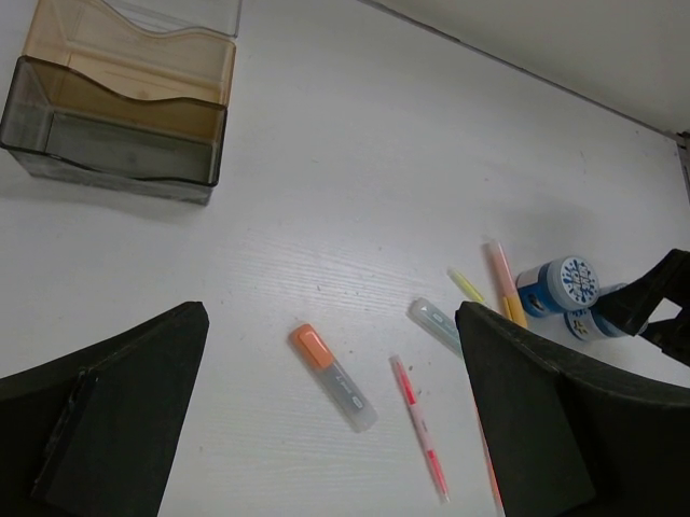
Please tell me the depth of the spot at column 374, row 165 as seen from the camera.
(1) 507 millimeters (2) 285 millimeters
1
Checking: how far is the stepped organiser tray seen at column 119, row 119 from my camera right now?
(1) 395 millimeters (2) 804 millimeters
1
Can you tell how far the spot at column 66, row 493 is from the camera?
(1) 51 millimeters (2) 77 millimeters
2
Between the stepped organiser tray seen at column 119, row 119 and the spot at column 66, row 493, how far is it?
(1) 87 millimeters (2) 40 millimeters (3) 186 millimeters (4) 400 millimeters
4
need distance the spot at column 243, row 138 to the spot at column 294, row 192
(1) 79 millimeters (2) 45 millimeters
1
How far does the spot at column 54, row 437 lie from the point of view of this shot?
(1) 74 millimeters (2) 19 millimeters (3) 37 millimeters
1
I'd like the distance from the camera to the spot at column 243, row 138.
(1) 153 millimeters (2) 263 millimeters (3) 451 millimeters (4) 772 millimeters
3
